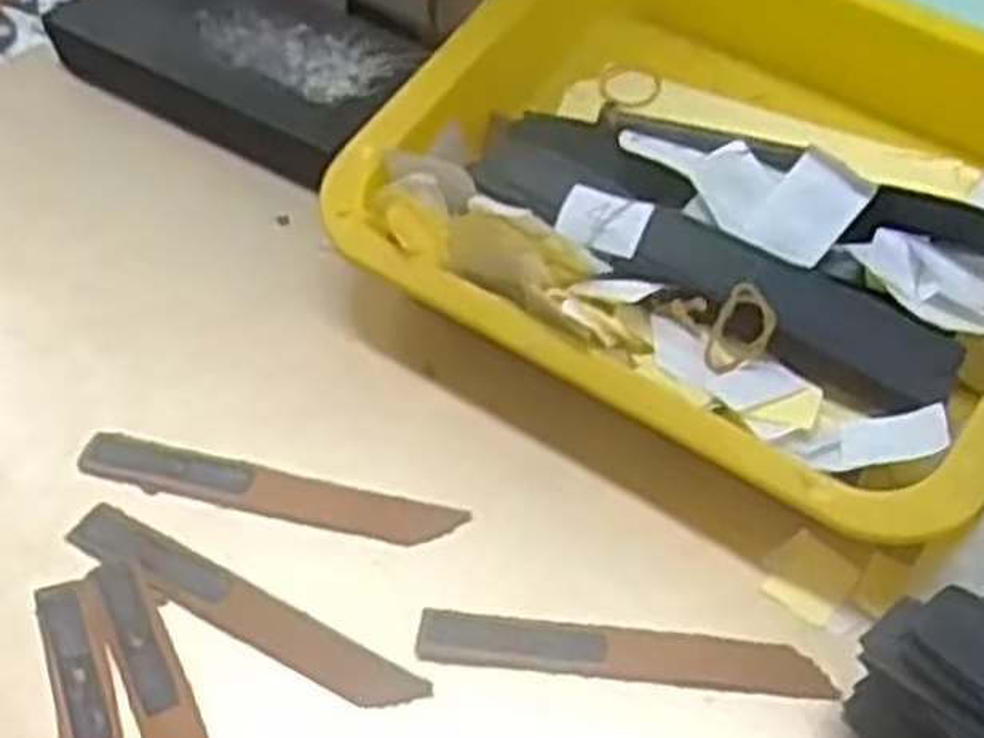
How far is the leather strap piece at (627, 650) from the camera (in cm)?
36.9
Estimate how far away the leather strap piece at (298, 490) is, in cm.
40.1
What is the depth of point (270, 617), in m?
0.367
